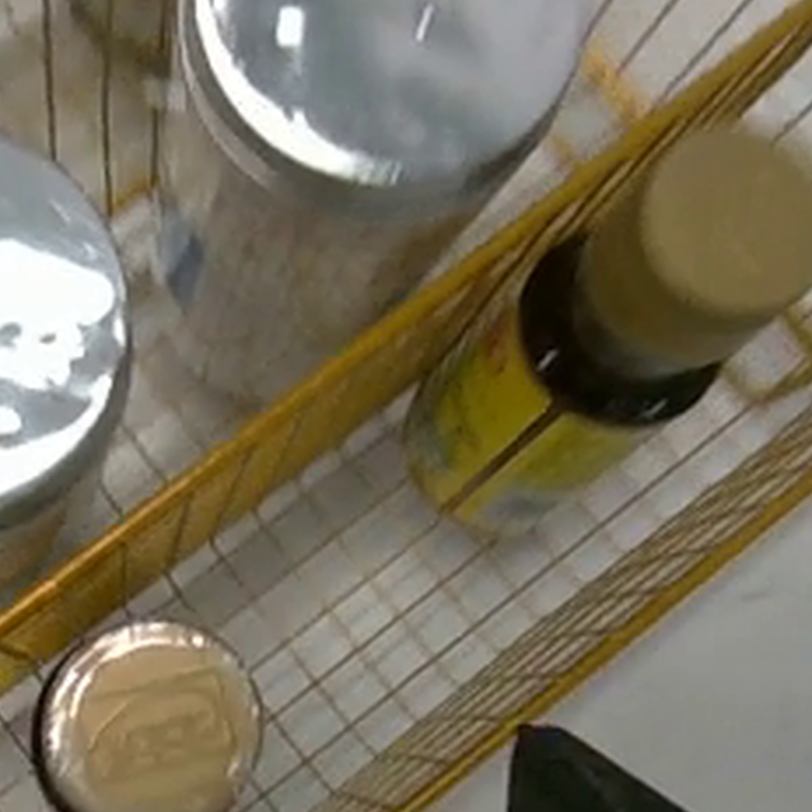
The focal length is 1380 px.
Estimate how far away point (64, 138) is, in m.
0.369
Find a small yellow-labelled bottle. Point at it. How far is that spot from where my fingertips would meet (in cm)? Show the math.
Where the fingertips would meet: pixel (162, 749), depth ≈ 14.9 cm
Small yellow-labelled bottle: pixel (631, 316), depth ≈ 20.3 cm
Ahead = object depth - fingertip depth = 20.3 - 14.9 = 5.4 cm
Right of the fingertips ≈ 6.8 cm
Down from the fingertips ≈ -5.8 cm
Total distance = √(ahead² + right² + down²) = √(5.4² + 6.8² + (-5.8)²) = 10.4 cm
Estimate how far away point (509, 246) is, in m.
0.221
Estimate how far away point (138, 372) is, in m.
0.365
